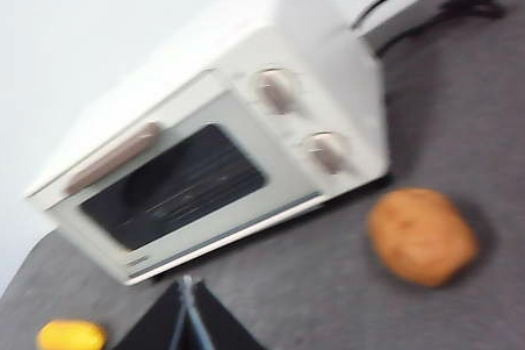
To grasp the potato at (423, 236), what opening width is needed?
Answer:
6.8 cm
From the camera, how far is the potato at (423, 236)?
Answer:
36.5 cm
